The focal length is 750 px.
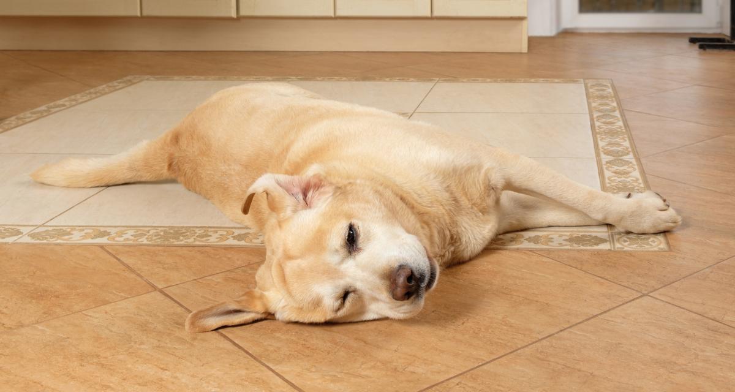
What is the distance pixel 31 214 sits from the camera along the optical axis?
2.53 metres

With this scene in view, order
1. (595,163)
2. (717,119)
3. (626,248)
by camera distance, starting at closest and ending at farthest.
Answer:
(626,248) → (595,163) → (717,119)

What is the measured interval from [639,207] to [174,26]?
487 centimetres

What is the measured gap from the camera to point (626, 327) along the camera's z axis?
1612 millimetres

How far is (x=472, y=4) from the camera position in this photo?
5383mm

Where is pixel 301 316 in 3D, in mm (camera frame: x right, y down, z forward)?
(-145, 267, 1658)

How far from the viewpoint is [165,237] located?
7.59ft

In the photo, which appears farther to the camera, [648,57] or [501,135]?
[648,57]

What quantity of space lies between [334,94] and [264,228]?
7.72 ft

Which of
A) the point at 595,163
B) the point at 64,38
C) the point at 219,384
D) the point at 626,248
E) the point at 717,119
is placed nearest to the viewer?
the point at 219,384

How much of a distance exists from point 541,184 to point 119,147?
2014 millimetres

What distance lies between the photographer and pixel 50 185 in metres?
2.80

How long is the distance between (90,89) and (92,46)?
1814 millimetres

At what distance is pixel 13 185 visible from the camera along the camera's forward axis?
2.83 metres

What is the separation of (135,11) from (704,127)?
4312mm

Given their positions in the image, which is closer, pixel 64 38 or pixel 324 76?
pixel 324 76

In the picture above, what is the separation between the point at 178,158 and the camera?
2.52 m

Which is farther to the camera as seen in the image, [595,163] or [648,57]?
[648,57]

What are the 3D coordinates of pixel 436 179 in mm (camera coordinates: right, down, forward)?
(173, -42, 1881)

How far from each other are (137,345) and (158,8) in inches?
181

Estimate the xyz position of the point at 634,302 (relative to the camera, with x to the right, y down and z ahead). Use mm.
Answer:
(610, 243, 1718)

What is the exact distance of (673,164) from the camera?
2.68 m

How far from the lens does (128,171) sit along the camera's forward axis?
2.70 meters
